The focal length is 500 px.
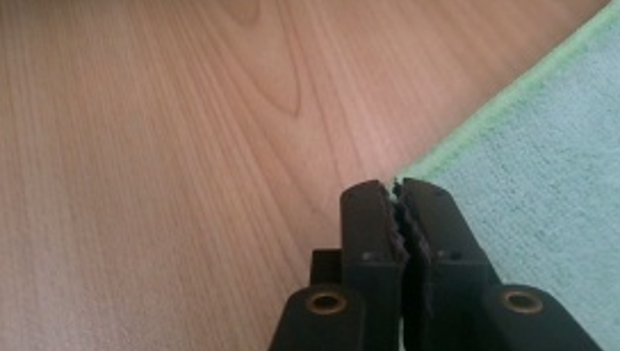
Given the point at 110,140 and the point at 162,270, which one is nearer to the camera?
the point at 162,270

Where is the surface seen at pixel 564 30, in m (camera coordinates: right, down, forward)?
(0.086, -0.049, 0.163)

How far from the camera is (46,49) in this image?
0.17 metres

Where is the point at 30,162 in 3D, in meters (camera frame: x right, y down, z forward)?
(-0.080, -0.003, 0.149)

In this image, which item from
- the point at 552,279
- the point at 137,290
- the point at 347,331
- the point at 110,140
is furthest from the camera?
the point at 110,140

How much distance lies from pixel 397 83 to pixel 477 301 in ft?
0.32

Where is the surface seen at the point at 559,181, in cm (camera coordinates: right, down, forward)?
(6.6, 0.1, 12.6)

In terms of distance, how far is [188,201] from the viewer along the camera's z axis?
140 millimetres

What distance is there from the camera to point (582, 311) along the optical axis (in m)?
0.10

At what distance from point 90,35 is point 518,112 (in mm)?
141

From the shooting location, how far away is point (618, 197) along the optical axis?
0.12 meters

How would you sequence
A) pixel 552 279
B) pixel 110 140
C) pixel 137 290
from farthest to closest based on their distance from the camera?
pixel 110 140 > pixel 137 290 > pixel 552 279

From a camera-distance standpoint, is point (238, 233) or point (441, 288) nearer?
point (441, 288)

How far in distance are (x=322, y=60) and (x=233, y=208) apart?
5.8cm

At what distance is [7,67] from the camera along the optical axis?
168 mm

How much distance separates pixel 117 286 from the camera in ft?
0.43

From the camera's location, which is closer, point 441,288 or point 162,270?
point 441,288

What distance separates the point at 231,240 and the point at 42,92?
81 mm

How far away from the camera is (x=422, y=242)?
0.262 ft

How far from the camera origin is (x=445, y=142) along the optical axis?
0.451ft

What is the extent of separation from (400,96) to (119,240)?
9.1 centimetres

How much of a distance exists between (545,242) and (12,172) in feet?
0.48

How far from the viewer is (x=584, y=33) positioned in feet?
0.53
